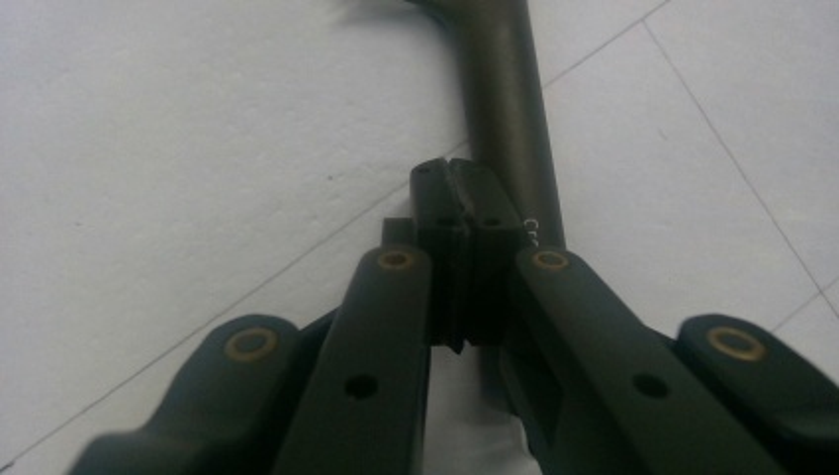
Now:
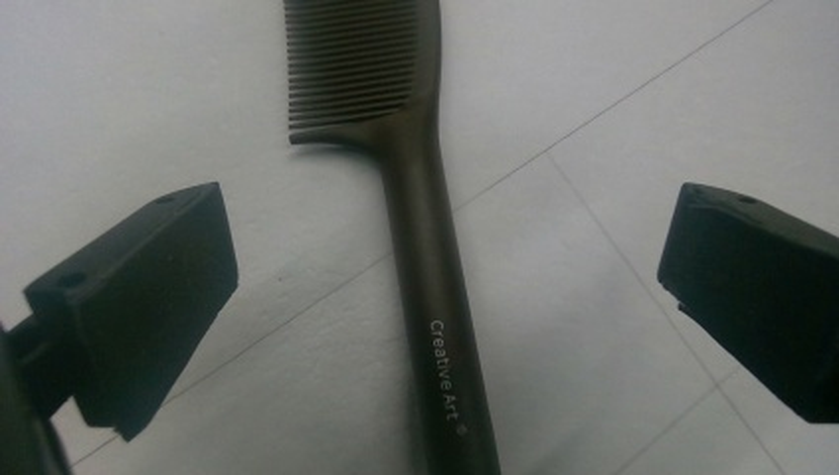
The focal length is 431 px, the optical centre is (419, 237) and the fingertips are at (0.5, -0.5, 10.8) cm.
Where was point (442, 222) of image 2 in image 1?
[529, 100]
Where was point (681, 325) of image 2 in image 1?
[787, 227]
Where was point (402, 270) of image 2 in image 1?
[484, 160]
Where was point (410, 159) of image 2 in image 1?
[494, 23]
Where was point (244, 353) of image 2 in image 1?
[294, 264]
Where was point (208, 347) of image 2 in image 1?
[252, 258]
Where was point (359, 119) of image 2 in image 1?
out of view
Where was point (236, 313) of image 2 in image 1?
[281, 219]
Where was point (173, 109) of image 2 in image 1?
out of view
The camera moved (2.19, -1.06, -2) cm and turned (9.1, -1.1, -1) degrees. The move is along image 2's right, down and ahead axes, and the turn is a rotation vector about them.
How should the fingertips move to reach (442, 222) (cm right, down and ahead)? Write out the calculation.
Same point in image 1: (529, 100)
Lens distortion: small
With the camera's turn undone = (529, 100) rotated by (-9.1, 1.1, 1) degrees = (535, 174)
Parallax in x = 535 - 442 = 93 px
Pixels from centre = 535 - 419 = 116 px
Depth = (focal length * move right - pixels from centre * move ahead) / parallax = (431 * 2.19 - 116 * (-2)) / 93 = (943.89 - (-232)) / 93 = 1175.89 / 93 = 12.6 cm
Right of the camera = (x - centre x) * depth / focal length = (442 - 419) * 12.6 / 431 = 0.7 cm
Down from the camera = (y - centre y) * depth / focal length = (222 - 237) * 12.6 / 431 = -0.4 cm
Offset = (right, down, depth) - fingertips = (0.7, -0.4, 12.6) - (0.5, -0.5, 10.8) = (0.2, 0.1, 1.8) cm
Between the fingers? no
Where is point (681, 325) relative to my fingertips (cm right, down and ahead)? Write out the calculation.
Same point in image 1: (787, 227)
Lens distortion: small
With the camera's turn undone = (787, 227) rotated by (-9.1, 1.1, 1) degrees = (805, 303)
Parallax in x = 805 - 681 = 124 px
Pixels from centre = 805 - 419 = 386 px
Depth = (focal length * move right - pixels from centre * move ahead) / parallax = (431 * 2.19 - 386 * (-2)) / 124 = (943.89 - (-772)) / 124 = 1715.89 / 124 = 13.8 cm
Right of the camera = (x - centre x) * depth / focal length = (681 - 419) * 13.8 / 431 = 8.4 cm
Down from the camera = (y - centre y) * depth / focal length = (325 - 237) * 13.8 / 431 = 2.8 cm
Offset = (right, down, depth) - fingertips = (8.4, 2.8, 13.8) - (0.5, -0.5, 10.8) = (7.9, 3.3, 3.0) cm
Between the fingers? no
